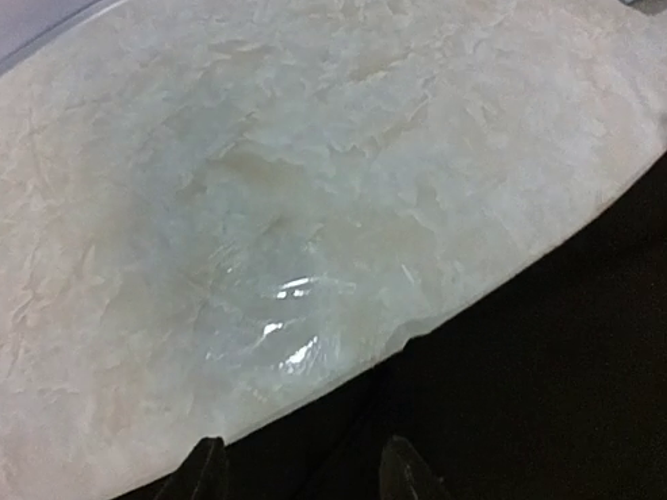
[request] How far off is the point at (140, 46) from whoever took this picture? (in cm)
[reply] approx. 31.1 centimetres
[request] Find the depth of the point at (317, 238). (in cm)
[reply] approx. 26.7 centimetres
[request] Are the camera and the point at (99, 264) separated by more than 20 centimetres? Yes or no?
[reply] yes
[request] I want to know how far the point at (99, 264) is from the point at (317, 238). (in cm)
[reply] approx. 13.7 centimetres
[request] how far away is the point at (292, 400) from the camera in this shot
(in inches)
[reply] approx. 9.5 inches
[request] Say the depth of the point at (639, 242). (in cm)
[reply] approx. 26.1 centimetres
